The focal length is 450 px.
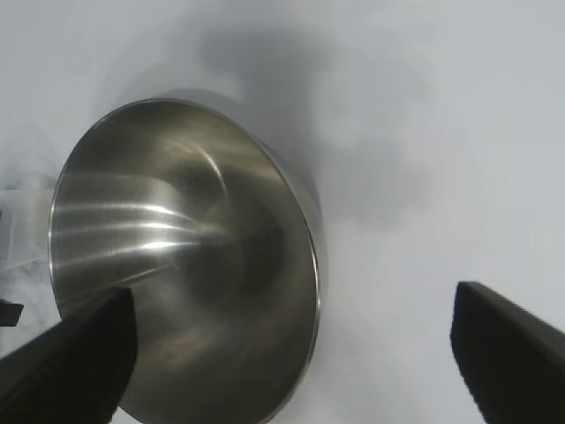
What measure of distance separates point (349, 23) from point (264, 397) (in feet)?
0.746

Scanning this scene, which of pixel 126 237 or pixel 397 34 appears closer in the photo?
pixel 397 34

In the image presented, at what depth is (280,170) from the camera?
0.224 metres

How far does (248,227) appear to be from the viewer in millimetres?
309

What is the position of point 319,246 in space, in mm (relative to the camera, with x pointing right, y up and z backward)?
(17, -23, -233)

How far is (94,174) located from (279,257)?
129mm

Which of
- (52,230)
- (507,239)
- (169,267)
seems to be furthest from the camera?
(169,267)

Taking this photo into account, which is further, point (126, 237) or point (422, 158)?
point (126, 237)

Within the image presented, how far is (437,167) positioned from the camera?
0.866 ft

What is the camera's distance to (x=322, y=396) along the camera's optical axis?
292 millimetres

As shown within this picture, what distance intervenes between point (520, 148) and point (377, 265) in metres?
0.102

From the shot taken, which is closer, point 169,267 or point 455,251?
point 455,251

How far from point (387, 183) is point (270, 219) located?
0.080m

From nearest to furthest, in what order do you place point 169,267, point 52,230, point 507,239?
point 507,239
point 52,230
point 169,267

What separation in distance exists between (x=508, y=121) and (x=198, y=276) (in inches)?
8.70

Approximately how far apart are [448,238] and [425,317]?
0.049 meters

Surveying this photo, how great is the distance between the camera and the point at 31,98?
15.91 inches

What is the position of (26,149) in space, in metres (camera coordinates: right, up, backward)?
(-0.230, 0.047, -0.406)

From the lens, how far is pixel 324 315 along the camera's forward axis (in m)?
0.291

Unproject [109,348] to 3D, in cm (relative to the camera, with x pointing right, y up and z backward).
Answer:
(-4.1, -3.4, -10.6)

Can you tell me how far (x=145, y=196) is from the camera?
31.5 centimetres

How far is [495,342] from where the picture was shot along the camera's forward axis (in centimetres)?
10.0

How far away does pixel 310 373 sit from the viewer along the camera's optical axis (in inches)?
11.70
